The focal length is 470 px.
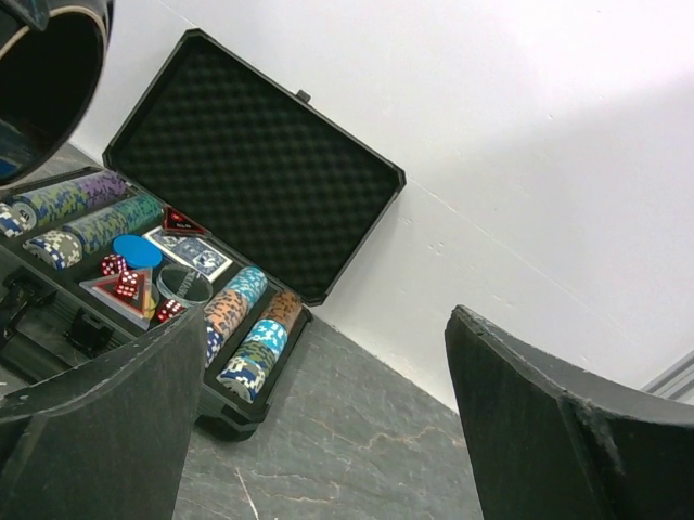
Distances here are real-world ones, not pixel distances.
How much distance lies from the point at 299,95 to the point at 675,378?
2.007 ft

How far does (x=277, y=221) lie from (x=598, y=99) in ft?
1.342

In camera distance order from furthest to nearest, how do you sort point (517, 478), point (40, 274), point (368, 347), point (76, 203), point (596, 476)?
point (368, 347), point (76, 203), point (40, 274), point (517, 478), point (596, 476)

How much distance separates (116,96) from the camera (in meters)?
0.657

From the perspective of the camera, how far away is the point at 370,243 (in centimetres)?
66.2

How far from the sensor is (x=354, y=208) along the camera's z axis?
0.599 metres

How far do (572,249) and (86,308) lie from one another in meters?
0.561

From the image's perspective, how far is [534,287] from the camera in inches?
25.18

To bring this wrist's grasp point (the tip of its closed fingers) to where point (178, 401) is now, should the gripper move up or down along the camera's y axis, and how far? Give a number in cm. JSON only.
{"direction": "down", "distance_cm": 1.9}

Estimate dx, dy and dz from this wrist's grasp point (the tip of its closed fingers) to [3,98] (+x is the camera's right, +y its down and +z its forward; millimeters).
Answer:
(-208, -119, 135)

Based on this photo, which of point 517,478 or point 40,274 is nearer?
point 517,478

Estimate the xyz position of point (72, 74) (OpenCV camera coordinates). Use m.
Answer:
(-0.183, -0.124, 0.304)

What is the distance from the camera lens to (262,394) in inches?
17.10

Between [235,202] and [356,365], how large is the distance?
10.81 inches

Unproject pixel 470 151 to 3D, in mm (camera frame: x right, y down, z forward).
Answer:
(155, -138, 597)

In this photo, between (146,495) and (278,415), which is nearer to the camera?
(146,495)

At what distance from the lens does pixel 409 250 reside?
0.656m

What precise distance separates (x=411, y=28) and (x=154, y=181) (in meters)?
0.369

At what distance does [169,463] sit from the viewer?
0.110 meters

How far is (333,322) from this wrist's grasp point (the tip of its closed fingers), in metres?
0.554

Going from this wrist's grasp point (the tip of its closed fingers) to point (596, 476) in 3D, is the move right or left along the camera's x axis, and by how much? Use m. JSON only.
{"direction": "right", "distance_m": 0.041}

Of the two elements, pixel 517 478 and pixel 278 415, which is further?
pixel 278 415

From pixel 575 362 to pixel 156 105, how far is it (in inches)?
26.01

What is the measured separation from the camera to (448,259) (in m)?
0.649

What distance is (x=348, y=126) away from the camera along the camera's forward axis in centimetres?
61.3

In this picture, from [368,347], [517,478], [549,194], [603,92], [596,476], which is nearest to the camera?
[596,476]

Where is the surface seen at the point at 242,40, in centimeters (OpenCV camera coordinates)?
(-13.5, -28.3, 59.8)
